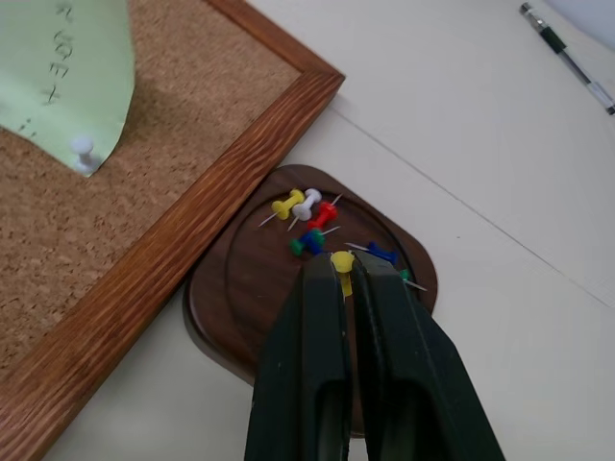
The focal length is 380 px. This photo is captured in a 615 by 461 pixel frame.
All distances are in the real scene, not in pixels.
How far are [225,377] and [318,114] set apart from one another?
129 millimetres

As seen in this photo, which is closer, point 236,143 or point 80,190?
point 80,190

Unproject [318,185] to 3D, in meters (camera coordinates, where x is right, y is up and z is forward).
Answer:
(0.007, 0.020, 0.165)

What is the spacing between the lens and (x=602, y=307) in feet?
0.776

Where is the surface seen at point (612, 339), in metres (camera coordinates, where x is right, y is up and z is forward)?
(0.188, -0.066, 0.227)

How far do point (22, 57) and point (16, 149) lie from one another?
3.3 centimetres

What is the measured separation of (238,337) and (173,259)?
0.033 m

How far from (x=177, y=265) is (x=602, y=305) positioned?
0.260m

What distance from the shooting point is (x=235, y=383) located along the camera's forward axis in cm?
13.0

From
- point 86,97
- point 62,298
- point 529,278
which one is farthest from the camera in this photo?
point 529,278

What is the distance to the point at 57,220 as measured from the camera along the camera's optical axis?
0.116m

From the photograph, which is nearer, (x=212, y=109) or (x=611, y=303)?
(x=212, y=109)

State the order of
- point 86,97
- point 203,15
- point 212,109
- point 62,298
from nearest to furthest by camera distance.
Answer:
point 62,298 → point 86,97 → point 212,109 → point 203,15

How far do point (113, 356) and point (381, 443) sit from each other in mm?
77

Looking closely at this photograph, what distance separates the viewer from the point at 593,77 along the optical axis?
407 millimetres

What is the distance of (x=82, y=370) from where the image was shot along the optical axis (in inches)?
3.90

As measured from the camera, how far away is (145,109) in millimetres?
145

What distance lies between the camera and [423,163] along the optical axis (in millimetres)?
225

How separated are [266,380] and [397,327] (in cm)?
2.4

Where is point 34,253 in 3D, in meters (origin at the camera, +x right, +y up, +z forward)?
(-0.079, -0.006, 0.109)

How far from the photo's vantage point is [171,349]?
4.96 inches

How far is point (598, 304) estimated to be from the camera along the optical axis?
23.6cm

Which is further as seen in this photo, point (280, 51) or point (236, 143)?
point (280, 51)
